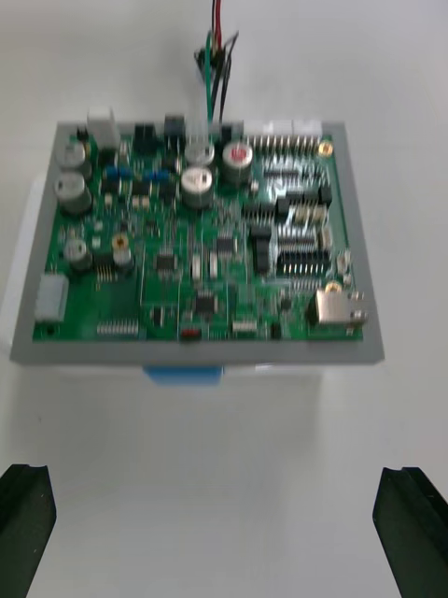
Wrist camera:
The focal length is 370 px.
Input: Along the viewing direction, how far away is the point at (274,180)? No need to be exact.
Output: Approximately 0.22 m
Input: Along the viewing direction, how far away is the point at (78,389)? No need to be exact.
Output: Approximately 0.32 m
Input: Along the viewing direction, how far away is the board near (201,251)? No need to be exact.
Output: Approximately 0.21 m
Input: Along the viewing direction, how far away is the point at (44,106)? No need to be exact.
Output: Approximately 0.45 m
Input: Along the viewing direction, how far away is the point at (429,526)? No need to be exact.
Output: Approximately 0.08 m
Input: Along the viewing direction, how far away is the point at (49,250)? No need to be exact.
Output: Approximately 0.21 m
